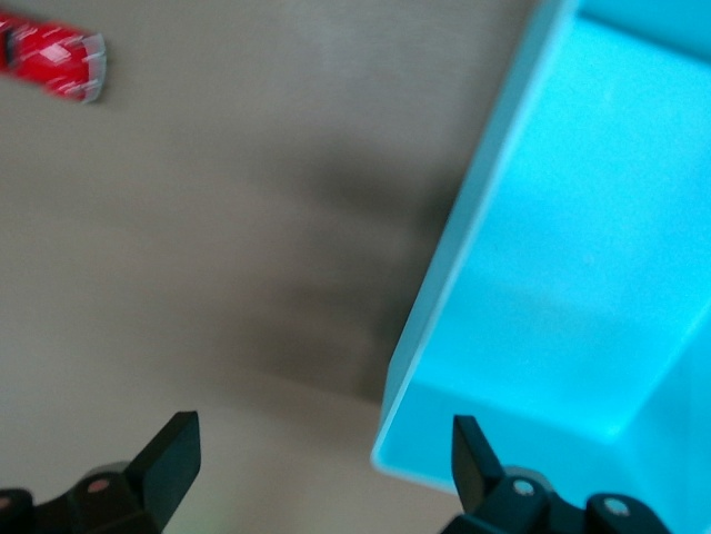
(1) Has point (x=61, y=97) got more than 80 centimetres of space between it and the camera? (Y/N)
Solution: N.
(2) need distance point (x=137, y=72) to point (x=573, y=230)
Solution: It comes to 33.6 centimetres.
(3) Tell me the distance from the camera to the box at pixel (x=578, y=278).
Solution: I'd estimate 33.2 centimetres.
